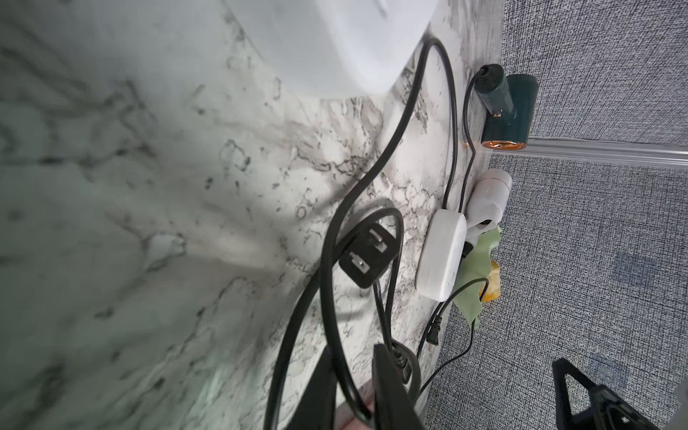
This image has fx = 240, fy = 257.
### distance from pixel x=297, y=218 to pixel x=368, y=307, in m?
About 0.104 m.

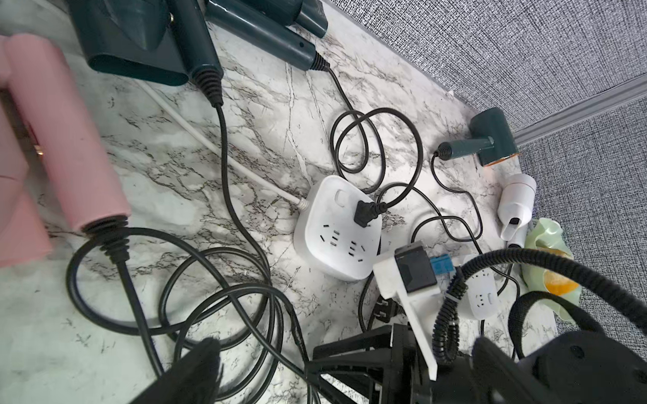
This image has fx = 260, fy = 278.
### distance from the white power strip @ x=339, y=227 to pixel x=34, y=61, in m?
About 0.251 m.

